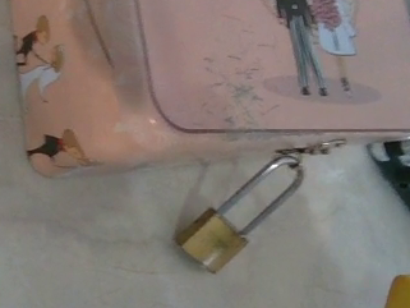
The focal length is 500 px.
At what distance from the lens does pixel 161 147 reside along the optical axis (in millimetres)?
168

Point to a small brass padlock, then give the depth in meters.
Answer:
[211, 241], 0.261 meters

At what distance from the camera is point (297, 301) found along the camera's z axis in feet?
1.092

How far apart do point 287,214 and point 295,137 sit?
140mm

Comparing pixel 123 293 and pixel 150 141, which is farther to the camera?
pixel 123 293

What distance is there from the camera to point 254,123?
0.192 metres

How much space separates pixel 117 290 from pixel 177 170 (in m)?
0.075

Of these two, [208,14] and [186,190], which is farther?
[186,190]

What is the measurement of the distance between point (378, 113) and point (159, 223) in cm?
12.6

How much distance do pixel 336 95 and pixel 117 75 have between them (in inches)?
4.70

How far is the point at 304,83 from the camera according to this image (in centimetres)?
22.5

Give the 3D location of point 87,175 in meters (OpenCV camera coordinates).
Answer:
(-0.055, 0.010, 0.232)

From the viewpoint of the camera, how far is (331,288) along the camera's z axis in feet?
1.196

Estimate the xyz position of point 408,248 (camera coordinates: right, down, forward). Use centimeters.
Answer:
(17.0, 7.9, 46.4)

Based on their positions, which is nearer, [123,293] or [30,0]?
[30,0]

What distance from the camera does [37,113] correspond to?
20.2 cm

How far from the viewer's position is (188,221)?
276mm

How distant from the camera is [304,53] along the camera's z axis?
23.1cm
